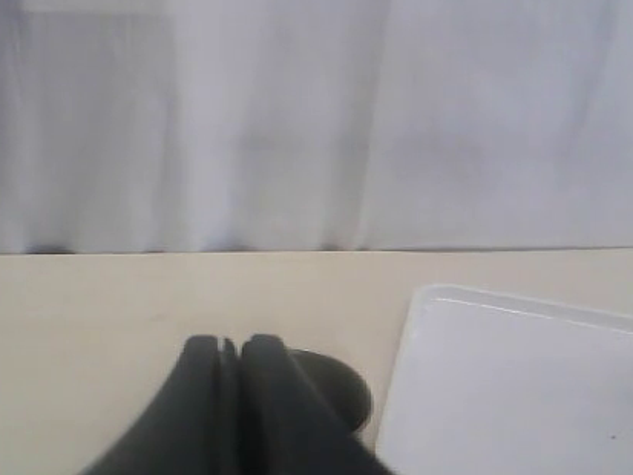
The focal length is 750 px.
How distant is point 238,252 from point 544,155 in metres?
0.29

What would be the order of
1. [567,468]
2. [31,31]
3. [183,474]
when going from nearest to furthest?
[183,474], [567,468], [31,31]

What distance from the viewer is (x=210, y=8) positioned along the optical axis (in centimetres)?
60.0

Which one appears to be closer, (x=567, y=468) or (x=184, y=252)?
(x=567, y=468)

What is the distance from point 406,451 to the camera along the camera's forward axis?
45.7cm

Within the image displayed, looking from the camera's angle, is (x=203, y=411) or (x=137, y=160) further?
(x=137, y=160)

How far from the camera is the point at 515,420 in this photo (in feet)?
1.62

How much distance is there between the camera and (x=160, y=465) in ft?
0.25

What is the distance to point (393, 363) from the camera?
54.2cm

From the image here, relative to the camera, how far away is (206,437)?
84 mm

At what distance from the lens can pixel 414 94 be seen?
2.157ft

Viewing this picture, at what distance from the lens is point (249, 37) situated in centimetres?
61.5

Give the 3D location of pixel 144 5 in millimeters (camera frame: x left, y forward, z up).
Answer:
(137, 591, 186)

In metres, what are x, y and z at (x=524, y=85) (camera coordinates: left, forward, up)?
(-0.178, 0.671, 0.132)

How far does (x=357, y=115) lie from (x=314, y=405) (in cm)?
58.1

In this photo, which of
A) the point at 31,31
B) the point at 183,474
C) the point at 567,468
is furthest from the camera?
the point at 31,31

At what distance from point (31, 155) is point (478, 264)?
40.8cm

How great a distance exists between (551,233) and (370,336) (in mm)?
256

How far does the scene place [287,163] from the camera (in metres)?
0.67

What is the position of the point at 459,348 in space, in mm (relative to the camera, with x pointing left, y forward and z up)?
(-103, 566, -81)

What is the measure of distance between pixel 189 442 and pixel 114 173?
0.59 metres

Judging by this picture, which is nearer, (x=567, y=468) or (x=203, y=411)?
(x=203, y=411)

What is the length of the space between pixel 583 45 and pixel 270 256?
322 millimetres
